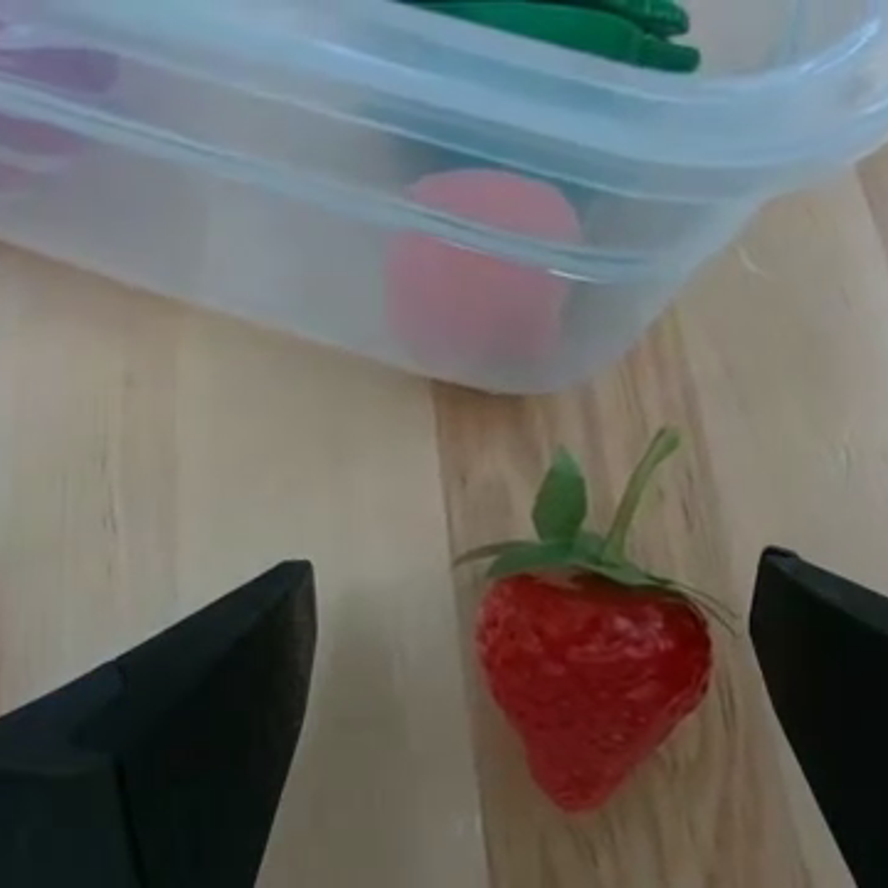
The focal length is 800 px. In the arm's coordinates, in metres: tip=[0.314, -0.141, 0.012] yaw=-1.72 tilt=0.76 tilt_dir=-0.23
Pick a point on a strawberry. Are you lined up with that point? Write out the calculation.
Strawberry: pixel (595, 664)
Going straight down, the gripper lands at: (528, 592)
Gap right in the image ≈ 0.008 m
Gap up in the image ≈ -0.011 m
Image right, in the arm's axes = (cos(yaw), sin(yaw)) = (cos(-1.72), sin(-1.72)) = (-0.149, -0.989)
Image up, in the arm's axes = (-sin(yaw), cos(yaw)) = (0.989, -0.149)
Move = gap right × image right + gap up × image up = 0.008 × (-0.149, -0.989) + (-0.011) × (0.989, -0.149) = (-0.012, -0.006) m
New position = tip + move = (0.314, -0.141) + (-0.012, -0.006) = (0.302, -0.147) m
Distance to move = √((-0.012)² + (-0.006)²) = 0.013 m
Lined up (within 0.02 m)? 0.013 < 0.02, so yes
